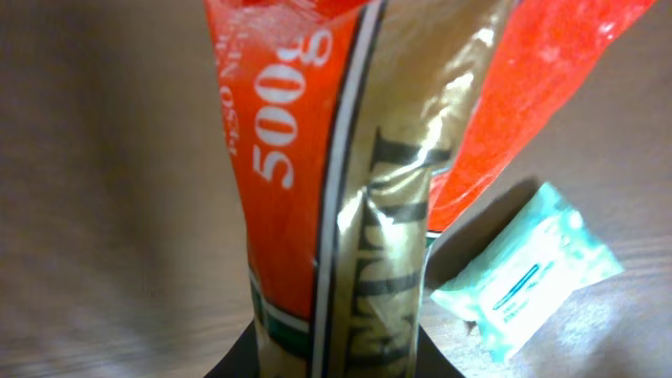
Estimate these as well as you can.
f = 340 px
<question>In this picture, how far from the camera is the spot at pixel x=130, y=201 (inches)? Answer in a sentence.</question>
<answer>The picture puts the spot at pixel x=130, y=201 at a depth of 10.1 in.</answer>
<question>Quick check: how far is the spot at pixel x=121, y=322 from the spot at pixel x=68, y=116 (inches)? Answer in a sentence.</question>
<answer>A straight line from the spot at pixel x=121, y=322 to the spot at pixel x=68, y=116 would be 6.4 in long.</answer>
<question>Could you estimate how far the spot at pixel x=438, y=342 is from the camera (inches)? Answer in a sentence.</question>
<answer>In camera coordinates, the spot at pixel x=438, y=342 has a depth of 11.8 in.</answer>
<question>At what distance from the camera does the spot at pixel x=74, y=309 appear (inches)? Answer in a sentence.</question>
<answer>The distance between the camera and the spot at pixel x=74, y=309 comes out to 10.2 in.</answer>
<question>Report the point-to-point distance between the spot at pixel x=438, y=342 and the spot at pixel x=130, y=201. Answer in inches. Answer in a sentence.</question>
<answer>A straight line from the spot at pixel x=438, y=342 to the spot at pixel x=130, y=201 would be 11.0 in long.</answer>
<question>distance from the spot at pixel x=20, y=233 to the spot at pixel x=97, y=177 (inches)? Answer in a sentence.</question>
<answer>Between the spot at pixel x=20, y=233 and the spot at pixel x=97, y=177, the distance is 2.7 in.</answer>
